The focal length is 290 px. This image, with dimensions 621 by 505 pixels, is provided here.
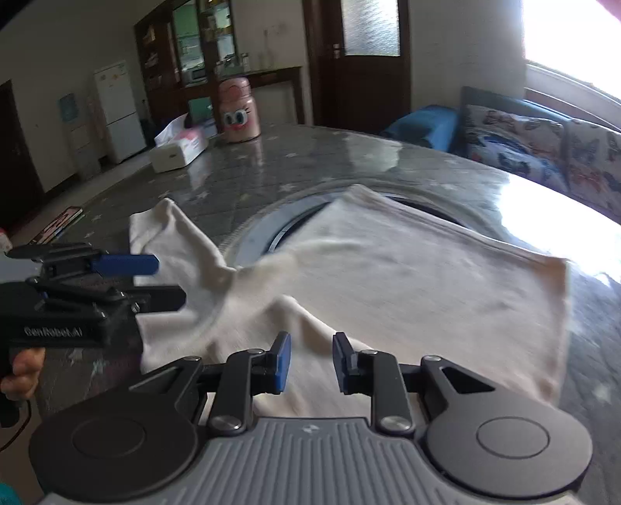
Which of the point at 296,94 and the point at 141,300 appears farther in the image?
the point at 296,94

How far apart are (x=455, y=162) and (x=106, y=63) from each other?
4.539 m

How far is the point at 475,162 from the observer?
443 millimetres

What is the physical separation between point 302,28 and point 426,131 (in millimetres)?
1602

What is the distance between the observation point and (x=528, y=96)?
3.975 ft

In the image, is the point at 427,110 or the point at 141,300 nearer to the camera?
the point at 141,300

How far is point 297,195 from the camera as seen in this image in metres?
0.378

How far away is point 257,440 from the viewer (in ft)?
0.165

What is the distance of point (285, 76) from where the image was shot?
1940mm

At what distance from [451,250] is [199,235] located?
27.3cm

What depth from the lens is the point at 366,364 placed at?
9.2cm

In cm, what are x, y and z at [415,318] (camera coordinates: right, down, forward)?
(8.1, 3.9, 21.2)

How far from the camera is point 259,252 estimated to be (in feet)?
0.976

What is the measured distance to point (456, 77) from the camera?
1.366 meters

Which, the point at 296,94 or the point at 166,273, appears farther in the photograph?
the point at 296,94

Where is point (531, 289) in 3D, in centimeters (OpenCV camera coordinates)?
(20.7, 2.0, 21.3)

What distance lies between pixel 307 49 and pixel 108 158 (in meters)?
3.214

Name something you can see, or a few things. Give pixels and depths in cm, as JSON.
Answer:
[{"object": "tissue box", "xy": [179, 150], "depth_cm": 49.7}, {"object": "pink flask", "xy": [237, 111], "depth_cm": 55.6}]
